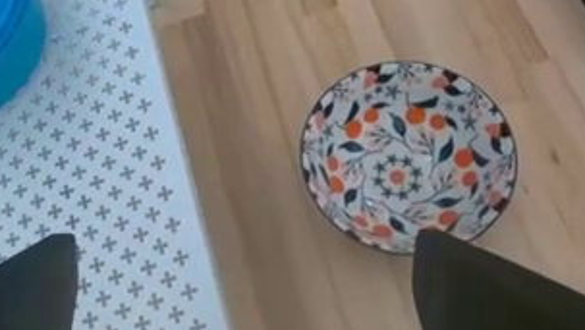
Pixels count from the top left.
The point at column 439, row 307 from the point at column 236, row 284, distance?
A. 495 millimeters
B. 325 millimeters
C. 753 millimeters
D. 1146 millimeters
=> B
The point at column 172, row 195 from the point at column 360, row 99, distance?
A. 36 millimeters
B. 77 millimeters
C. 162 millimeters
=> C
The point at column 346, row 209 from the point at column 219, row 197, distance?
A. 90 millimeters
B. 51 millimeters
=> A
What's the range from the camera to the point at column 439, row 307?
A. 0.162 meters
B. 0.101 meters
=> B
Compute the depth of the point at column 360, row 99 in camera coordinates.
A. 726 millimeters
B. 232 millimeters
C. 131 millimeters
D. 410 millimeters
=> D
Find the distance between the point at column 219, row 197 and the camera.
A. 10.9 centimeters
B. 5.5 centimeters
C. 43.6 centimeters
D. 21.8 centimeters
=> C
